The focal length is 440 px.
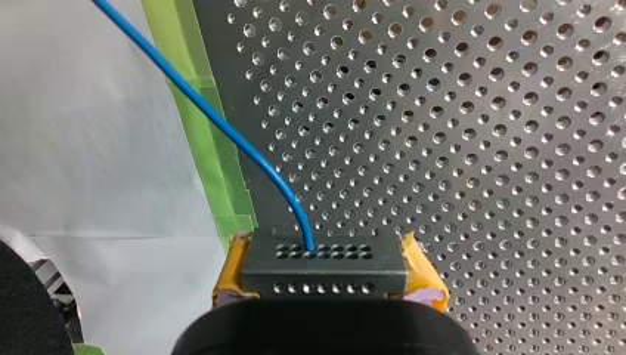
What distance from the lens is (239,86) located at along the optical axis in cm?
34.1

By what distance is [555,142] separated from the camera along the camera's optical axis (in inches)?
12.15

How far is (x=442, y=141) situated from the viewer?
0.329 meters

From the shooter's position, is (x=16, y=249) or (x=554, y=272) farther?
(x=16, y=249)

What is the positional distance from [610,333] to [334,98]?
31.4 centimetres

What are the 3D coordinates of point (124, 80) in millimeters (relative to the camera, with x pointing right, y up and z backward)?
(-157, 90, -368)

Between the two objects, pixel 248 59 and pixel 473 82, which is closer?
pixel 473 82

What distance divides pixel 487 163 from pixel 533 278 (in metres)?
0.119

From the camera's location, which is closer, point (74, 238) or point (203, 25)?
point (203, 25)

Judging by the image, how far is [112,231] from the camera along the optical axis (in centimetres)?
48.1

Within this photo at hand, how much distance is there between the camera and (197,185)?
405 millimetres

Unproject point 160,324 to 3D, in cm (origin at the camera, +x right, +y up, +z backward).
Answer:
(-18.5, -16.1, -53.4)

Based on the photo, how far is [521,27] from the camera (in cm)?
27.7

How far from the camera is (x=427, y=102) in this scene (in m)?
0.314

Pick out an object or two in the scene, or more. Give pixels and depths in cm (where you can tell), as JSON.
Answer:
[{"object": "blue cable", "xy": [222, 126]}, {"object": "dark grey connector", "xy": [325, 265]}, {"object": "perforated table", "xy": [480, 133], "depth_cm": 31.7}]

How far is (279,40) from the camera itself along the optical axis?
0.316 meters

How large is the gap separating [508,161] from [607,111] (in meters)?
0.067

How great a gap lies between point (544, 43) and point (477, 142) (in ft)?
0.248
